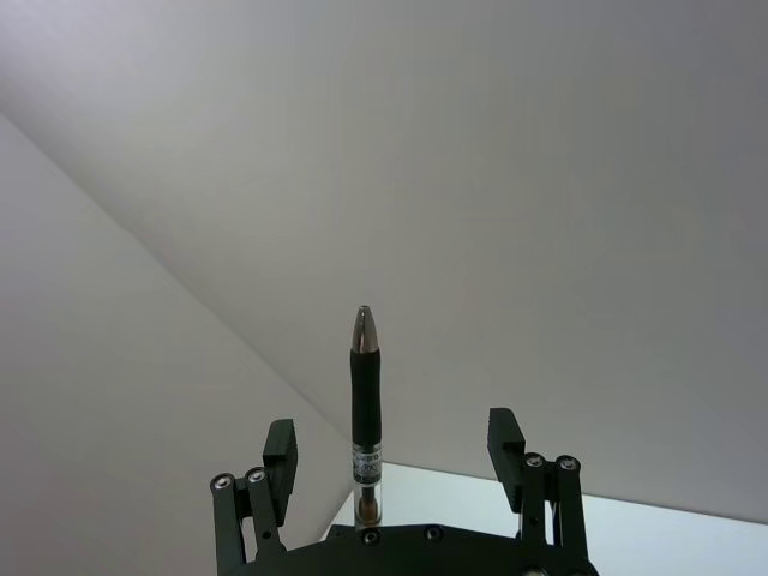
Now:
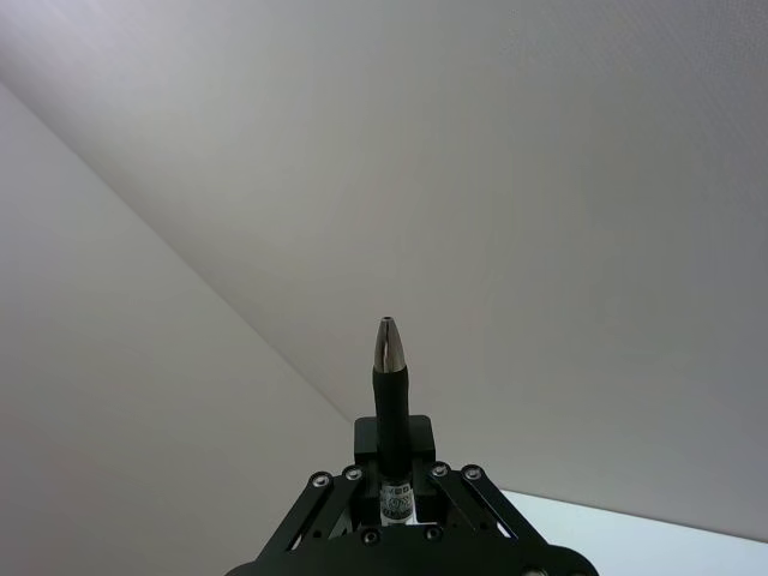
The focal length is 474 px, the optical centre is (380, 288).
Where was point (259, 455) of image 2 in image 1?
[233, 450]
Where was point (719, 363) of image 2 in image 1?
[666, 351]
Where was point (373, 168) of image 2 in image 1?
[348, 169]
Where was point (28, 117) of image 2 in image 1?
out of view
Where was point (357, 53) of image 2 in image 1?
[333, 59]
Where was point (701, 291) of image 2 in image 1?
[649, 285]
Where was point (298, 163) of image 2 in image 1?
[273, 163]
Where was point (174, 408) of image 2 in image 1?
[146, 405]
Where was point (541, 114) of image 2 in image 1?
[506, 123]
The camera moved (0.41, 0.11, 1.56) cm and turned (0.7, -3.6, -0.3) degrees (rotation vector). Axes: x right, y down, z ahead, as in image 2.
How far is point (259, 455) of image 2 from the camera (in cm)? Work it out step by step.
Same point in image 1: (233, 450)
Lens distortion: small
With the camera's turn undone = (233, 450) rotated by (-0.7, 3.6, 0.3) degrees = (264, 453)
Disparity in x = 264 - 259 = 5 px, too small to triangulate
Depth by eye ~ 80.2 cm
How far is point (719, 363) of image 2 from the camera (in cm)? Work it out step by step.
Same point in image 1: (666, 351)
Lens distortion: small
With the camera's turn undone = (666, 351) rotated by (-0.7, 3.6, 0.3) degrees = (708, 361)
Disparity in x = 708 - 719 = -11 px
Pixels from centre = 708 - 380 = 328 px
Depth = (focal length * move right - pixels from centre * move ahead) / disparity = (474 * 0.41 - 328 * 1.56) / (-11) = (194.34 - 511.68) / (-11) = -317.34 / (-11) = 28.8 cm
